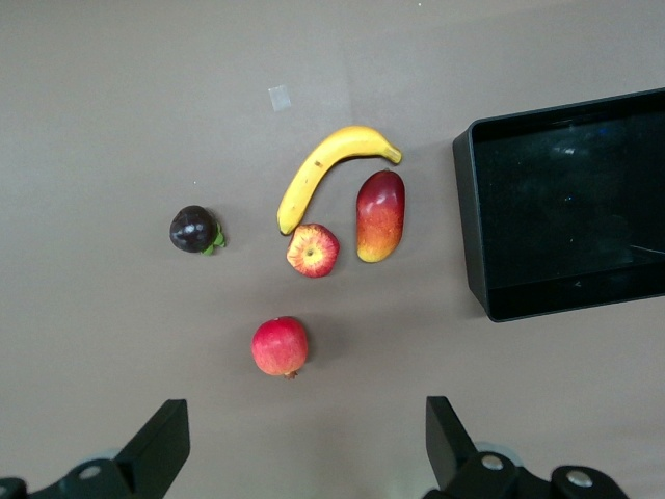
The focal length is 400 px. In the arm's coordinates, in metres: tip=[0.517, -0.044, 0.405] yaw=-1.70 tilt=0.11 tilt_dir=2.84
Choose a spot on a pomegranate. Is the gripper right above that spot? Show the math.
Pomegranate: pixel (281, 338)
Going straight down, the gripper lands at: (332, 248)
Error right in the picture ≈ -0.070 m
Error up in the picture ≈ -0.119 m
Picture right, in the arm's axes = (cos(yaw), sin(yaw)) = (cos(-1.70), sin(-1.70)) = (-0.129, -0.992)
Picture up, in the arm's axes = (-sin(yaw), cos(yaw)) = (0.992, -0.129)
Move = error right · picture right + error up · picture up = -0.070 · (-0.129, -0.992) + (-0.119) · (0.992, -0.129) = (-0.109, 0.085) m
Target = tip + move = (0.517, -0.044) + (-0.109, 0.085) = (0.408, 0.041) m
Distance to move = √((-0.109)² + 0.085²) = 0.138 m
Lined up (within 0.02 m)? 0.138 ≥ 0.02, so no
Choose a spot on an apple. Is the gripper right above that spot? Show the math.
Apple: pixel (313, 250)
Going straight down, the gripper lands at: (332, 248)
Error right in the picture ≈ -0.024 m
Error up in the picture ≈ 0.000 m
Picture right, in the arm's axes = (cos(yaw), sin(yaw)) = (cos(-1.70), sin(-1.70)) = (-0.129, -0.992)
Picture up, in the arm's axes = (-sin(yaw), cos(yaw)) = (0.992, -0.129)
Move = error right · picture right + error up · picture up = -0.024 · (-0.129, -0.992) + 0.000 · (0.992, -0.129) = (0.003, 0.024) m
Target = tip + move = (0.517, -0.044) + (0.003, 0.024) = (0.520, -0.020) m
Distance to move = √(0.003² + 0.024²) = 0.024 m
Lined up (within 0.02 m)? 0.024 ≥ 0.02, so no
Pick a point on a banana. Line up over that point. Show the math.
Banana: pixel (351, 140)
Going straight down, the gripper lands at: (332, 248)
Error right in the picture ≈ 0.027 m
Error up in the picture ≈ 0.136 m
Picture right, in the arm's axes = (cos(yaw), sin(yaw)) = (cos(-1.70), sin(-1.70)) = (-0.129, -0.992)
Picture up, in the arm's axes = (-sin(yaw), cos(yaw)) = (0.992, -0.129)
Move = error right · picture right + error up · picture up = 0.027 · (-0.129, -0.992) + 0.136 · (0.992, -0.129) = (0.131, -0.044) m
Target = tip + move = (0.517, -0.044) + (0.131, -0.044) = (0.648, -0.088) m
Distance to move = √(0.131² + (-0.044)²) = 0.138 m
Lined up already (within 0.02 m)? 0.138 ≥ 0.02, so no
